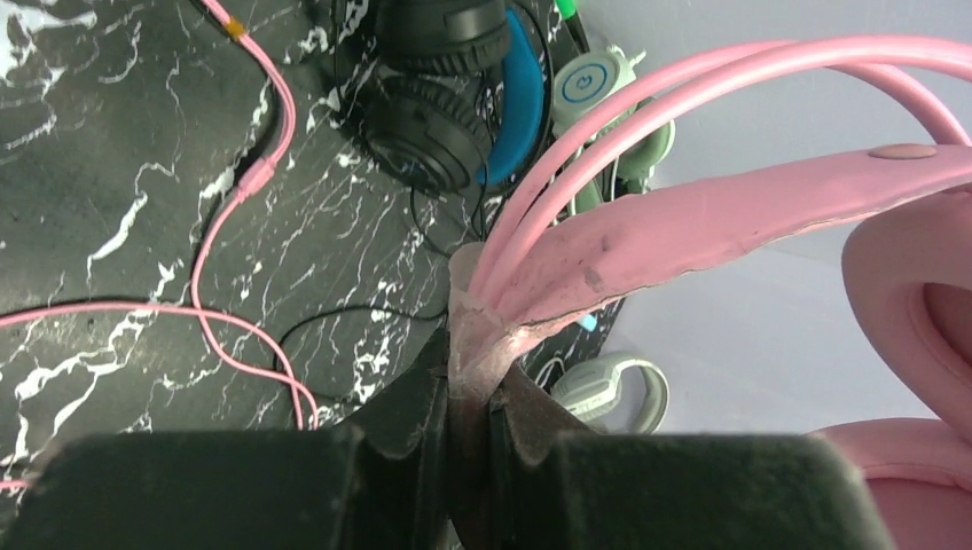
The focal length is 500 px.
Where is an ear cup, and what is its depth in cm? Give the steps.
Location: (426, 134)
Edge pixels: (375, 102), (478, 169)
Apparent span = √((478 - 375)² + (169 - 102)²) = 123 px
Physical span ≈ 8.9 cm
Depth = focal length × physical span / apparent span = 500 × 8.9 / 123 = 36.2 cm
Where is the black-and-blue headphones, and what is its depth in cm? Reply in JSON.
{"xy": [444, 37], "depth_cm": 33.5}
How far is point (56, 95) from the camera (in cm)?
26.3
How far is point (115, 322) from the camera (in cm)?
31.6
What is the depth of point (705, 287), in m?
0.912
